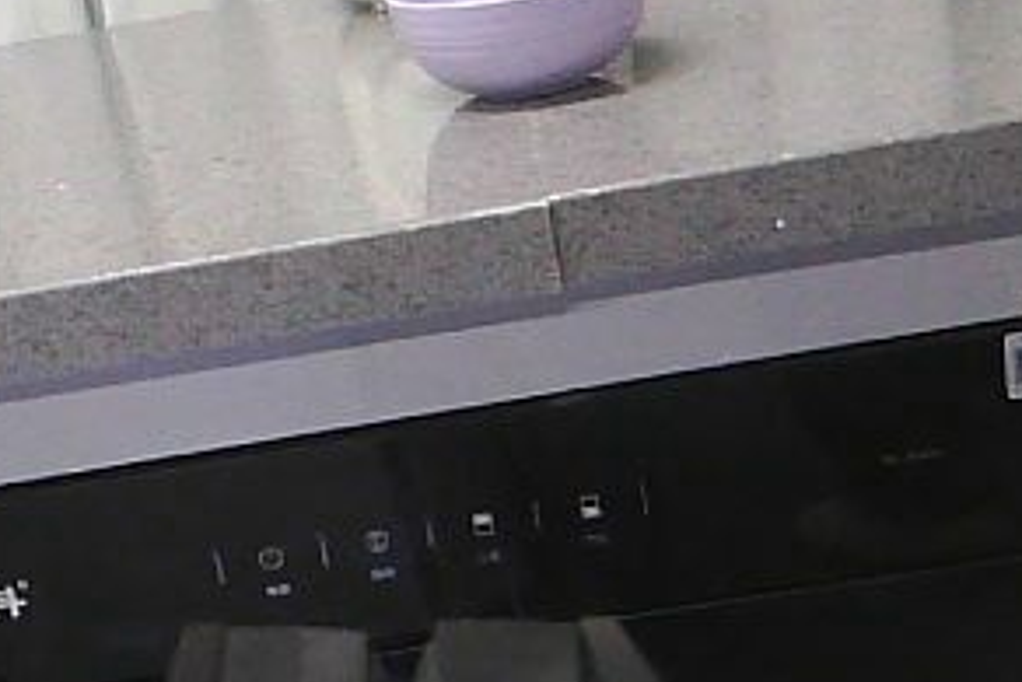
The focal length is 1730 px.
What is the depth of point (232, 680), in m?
0.105
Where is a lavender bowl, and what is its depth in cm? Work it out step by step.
Location: (526, 22)
Endpoints: (407, 43), (642, 4)
Size in the image = sqrt((642 - 407)^2 + (43 - 4)^2) = 238 px
Actual size ≈ 11.5 cm
Depth = focal length * actual size / size in the image = 1730 * 11.5 / 238 = 83.6 cm
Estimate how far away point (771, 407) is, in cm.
73.6
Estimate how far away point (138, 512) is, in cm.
75.9
